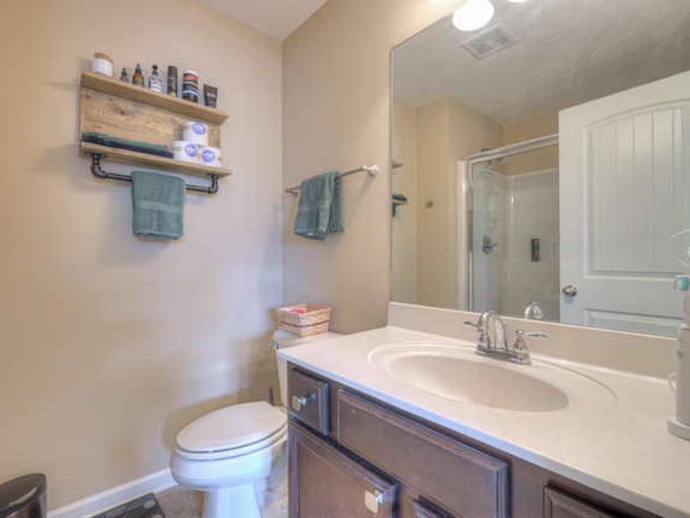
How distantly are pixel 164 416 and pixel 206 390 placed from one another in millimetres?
219

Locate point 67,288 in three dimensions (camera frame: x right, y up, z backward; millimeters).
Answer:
(-1174, -122, -1247)

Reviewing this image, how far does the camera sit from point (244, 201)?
1.76 metres

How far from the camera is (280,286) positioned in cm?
192

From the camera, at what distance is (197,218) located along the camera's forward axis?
5.21 feet

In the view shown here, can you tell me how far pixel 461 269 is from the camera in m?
1.17

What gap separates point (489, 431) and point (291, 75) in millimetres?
1993

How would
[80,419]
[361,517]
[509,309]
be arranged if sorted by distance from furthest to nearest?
[80,419], [509,309], [361,517]

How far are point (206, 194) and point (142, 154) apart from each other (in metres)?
0.37

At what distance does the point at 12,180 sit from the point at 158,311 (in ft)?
2.48

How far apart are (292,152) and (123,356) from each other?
1377 mm

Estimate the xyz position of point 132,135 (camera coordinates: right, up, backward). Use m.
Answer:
(-0.98, 0.57, -1.38)

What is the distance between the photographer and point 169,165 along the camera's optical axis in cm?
143

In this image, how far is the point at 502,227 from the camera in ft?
3.50

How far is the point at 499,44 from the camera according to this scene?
108 centimetres

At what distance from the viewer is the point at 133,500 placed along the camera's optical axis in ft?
4.52

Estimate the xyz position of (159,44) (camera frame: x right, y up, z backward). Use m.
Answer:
(-0.91, 1.05, -1.47)

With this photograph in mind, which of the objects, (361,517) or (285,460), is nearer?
(361,517)

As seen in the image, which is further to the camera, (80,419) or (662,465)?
(80,419)

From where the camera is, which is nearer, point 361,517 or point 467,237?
point 361,517

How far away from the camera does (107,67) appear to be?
125cm

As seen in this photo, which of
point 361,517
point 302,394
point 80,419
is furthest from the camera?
point 80,419

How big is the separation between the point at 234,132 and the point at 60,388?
146 cm
